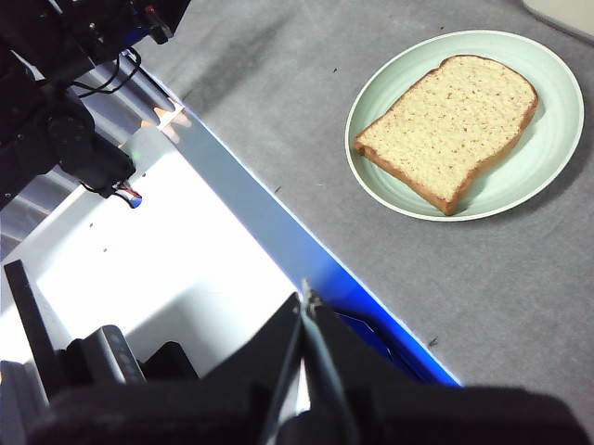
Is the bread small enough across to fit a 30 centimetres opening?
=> Yep
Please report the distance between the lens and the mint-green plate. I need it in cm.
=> Roughly 35.3 centimetres
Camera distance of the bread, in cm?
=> Roughly 37.2 centimetres
